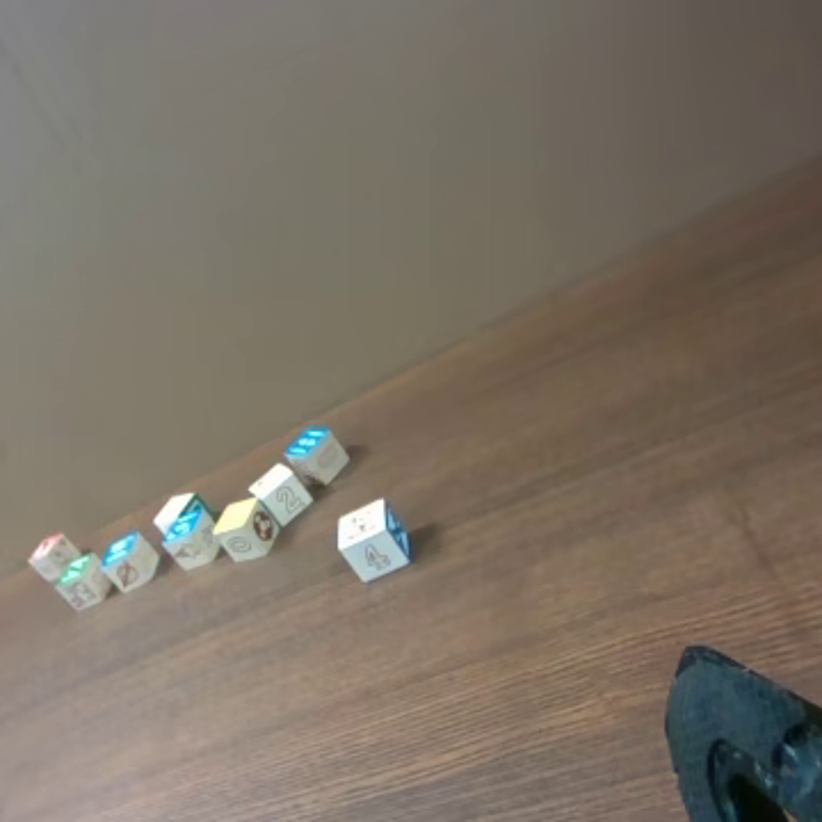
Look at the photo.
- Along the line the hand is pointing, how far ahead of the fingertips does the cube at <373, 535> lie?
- About 271 mm
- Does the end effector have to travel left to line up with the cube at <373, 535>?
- No
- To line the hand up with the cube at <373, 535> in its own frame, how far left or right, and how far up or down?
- 31 mm right / 161 mm down
